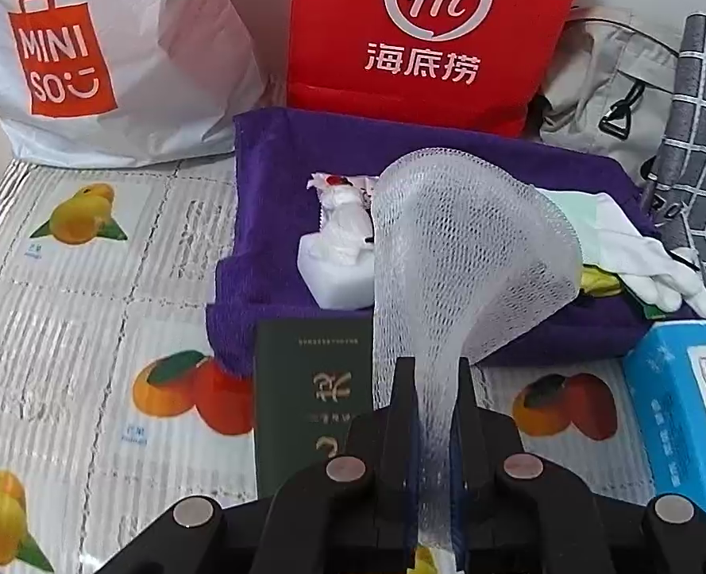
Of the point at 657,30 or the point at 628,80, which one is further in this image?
the point at 628,80

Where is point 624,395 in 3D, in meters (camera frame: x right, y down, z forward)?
(0.198, 0.085, 0.316)

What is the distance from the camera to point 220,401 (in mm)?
287

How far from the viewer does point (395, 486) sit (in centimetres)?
7.5

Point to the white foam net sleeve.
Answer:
[468, 253]

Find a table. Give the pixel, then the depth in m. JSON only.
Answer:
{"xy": [63, 332], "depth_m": 0.296}

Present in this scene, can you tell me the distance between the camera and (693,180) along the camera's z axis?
370 millimetres

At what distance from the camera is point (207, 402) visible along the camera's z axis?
28.5 cm

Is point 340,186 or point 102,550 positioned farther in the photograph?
point 340,186

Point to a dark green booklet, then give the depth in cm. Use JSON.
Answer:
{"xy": [310, 396], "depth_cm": 23.2}

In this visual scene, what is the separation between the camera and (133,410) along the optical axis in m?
0.276

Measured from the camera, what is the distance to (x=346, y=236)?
0.309m

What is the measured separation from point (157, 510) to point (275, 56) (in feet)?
1.325

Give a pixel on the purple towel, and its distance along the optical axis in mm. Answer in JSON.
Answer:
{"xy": [294, 149], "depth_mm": 379}

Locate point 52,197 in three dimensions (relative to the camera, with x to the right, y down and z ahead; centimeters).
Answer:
(-26.1, -6.9, 35.6)

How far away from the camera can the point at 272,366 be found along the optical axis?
0.787ft

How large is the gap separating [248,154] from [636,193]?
351mm

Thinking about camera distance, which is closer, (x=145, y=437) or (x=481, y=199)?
(x=481, y=199)

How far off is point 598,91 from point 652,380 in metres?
0.286

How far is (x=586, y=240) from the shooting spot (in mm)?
334

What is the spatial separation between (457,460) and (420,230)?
0.074m
